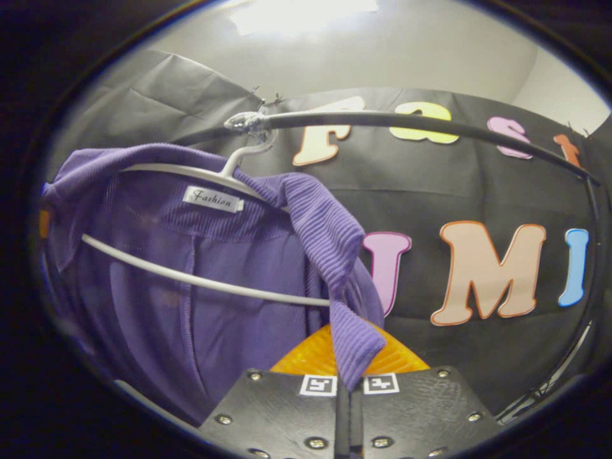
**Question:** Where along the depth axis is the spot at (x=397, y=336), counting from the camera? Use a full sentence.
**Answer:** The photo places the spot at (x=397, y=336) at a depth of 41.0 centimeters.

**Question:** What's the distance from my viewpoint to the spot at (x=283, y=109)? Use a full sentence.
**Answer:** The distance from the camera to the spot at (x=283, y=109) is 84.5 centimeters.

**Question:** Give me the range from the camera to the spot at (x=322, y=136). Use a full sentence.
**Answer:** In this image, the depth of the spot at (x=322, y=136) is roughly 65.8 centimeters.

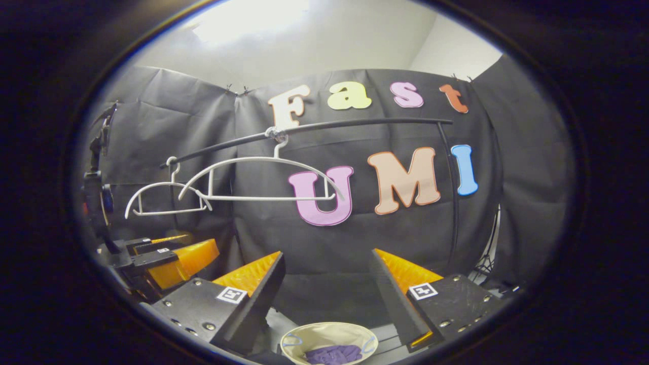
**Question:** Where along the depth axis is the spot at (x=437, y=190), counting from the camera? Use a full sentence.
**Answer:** The photo places the spot at (x=437, y=190) at a depth of 64.3 centimeters.

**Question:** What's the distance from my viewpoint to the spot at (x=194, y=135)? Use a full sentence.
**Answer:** The distance from the camera to the spot at (x=194, y=135) is 57.9 centimeters.

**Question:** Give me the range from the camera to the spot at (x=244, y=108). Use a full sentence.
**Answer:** In this image, the depth of the spot at (x=244, y=108) is roughly 87.9 centimeters.

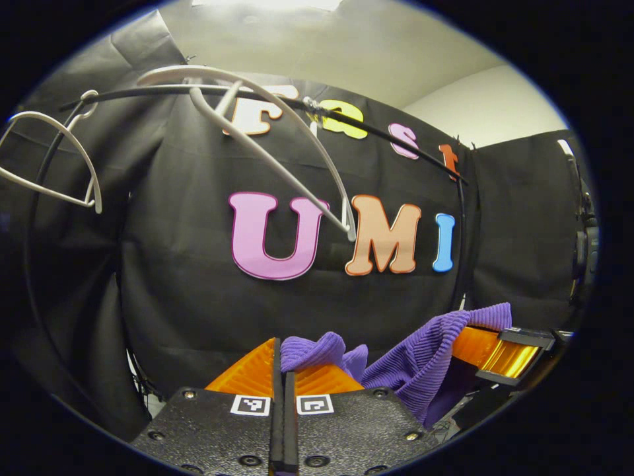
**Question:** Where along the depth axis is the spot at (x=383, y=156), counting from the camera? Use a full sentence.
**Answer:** The photo places the spot at (x=383, y=156) at a depth of 75.5 centimeters.

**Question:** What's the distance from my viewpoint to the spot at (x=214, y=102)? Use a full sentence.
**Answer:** The distance from the camera to the spot at (x=214, y=102) is 58.1 centimeters.

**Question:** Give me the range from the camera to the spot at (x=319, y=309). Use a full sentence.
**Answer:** In this image, the depth of the spot at (x=319, y=309) is roughly 63.5 centimeters.

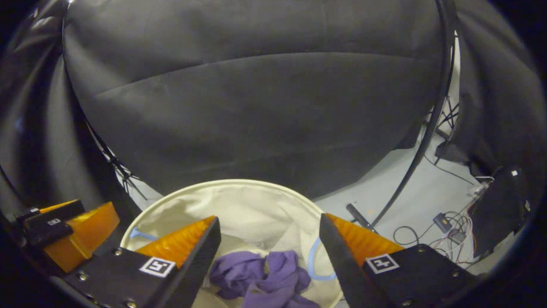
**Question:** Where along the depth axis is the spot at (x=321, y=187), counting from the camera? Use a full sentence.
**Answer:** The photo places the spot at (x=321, y=187) at a depth of 79.5 centimeters.

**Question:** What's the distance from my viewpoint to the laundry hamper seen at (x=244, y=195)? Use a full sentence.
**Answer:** The distance from the camera to the laundry hamper seen at (x=244, y=195) is 37.7 centimeters.

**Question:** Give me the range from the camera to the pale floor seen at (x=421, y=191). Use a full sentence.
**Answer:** In this image, the depth of the pale floor seen at (x=421, y=191) is roughly 72.8 centimeters.

